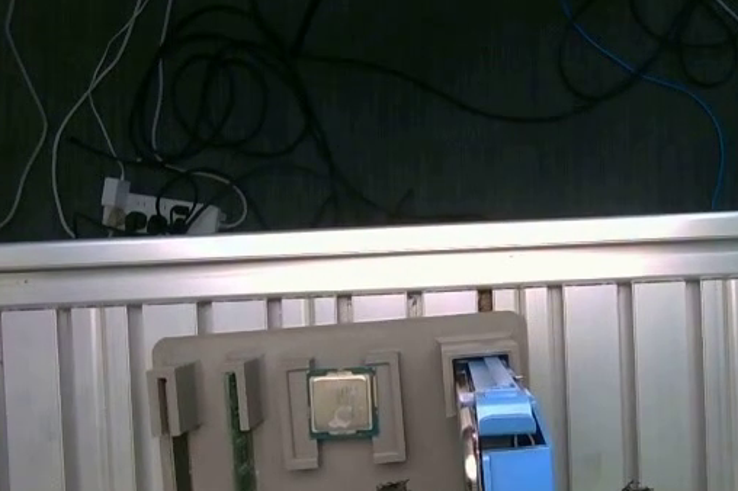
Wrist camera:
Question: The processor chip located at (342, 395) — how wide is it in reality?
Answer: 3.4 cm

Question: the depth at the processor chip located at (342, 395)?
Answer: 30.4 cm

